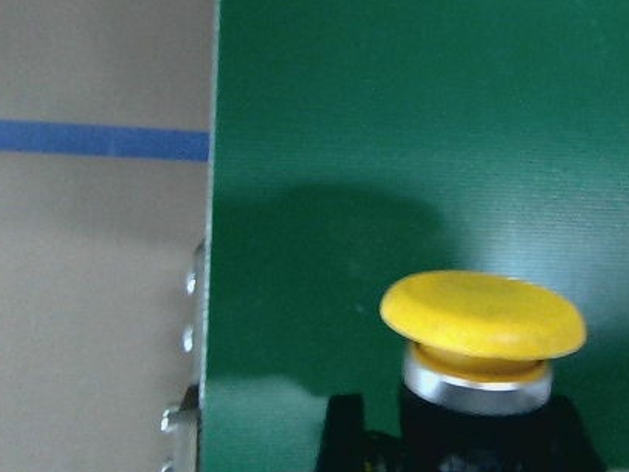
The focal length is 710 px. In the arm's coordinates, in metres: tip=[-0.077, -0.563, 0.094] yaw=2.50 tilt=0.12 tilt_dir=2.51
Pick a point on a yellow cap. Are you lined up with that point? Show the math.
Yellow cap: at (483, 326)
Spot straight below the gripper: (455, 432)
Error right in the image ≈ 0.001 m
Error up in the image ≈ 0.032 m
Image right, in the arm's axes = (cos(yaw), sin(yaw)) = (cos(2.50), sin(2.50)) = (-0.801, 0.598)
Image up, in the arm's axes = (-sin(yaw), cos(yaw)) = (-0.598, -0.801)
Move = error right × image right + error up × image up = 0.001 × (-0.801, 0.598) + 0.032 × (-0.598, -0.801) = (-0.020, -0.025) m
Goal = tip + move = (-0.077, -0.563) + (-0.020, -0.025) = (-0.097, -0.588) m
Length of the move = √((-0.020)² + (-0.025)²) = 0.032 m
Lined up (within 0.02 m)? 0.032 ≥ 0.02, so no
